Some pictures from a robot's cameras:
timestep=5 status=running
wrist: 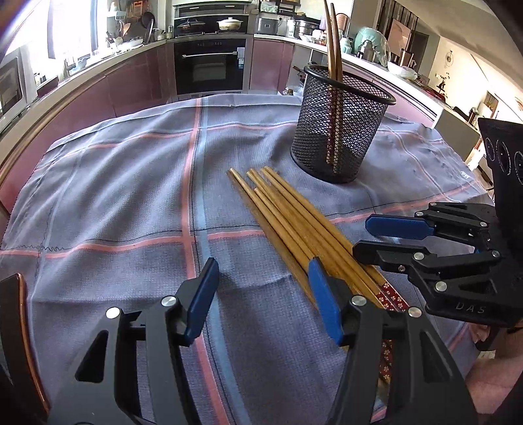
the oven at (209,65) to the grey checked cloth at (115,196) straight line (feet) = 7.4
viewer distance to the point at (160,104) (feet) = 5.2
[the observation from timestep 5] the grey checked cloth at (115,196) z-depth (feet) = 0.5
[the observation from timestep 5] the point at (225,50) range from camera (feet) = 5.2
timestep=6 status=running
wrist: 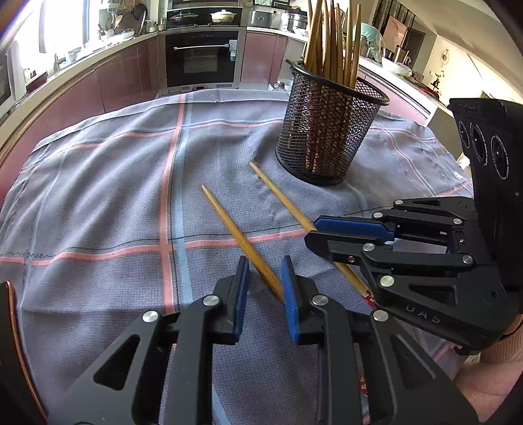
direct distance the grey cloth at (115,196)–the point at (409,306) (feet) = 0.7
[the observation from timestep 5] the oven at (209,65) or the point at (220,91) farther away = point at (220,91)
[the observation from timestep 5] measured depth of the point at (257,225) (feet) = 0.5
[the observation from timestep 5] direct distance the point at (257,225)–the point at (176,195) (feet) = 0.2
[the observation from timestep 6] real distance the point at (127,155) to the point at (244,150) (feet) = 0.4
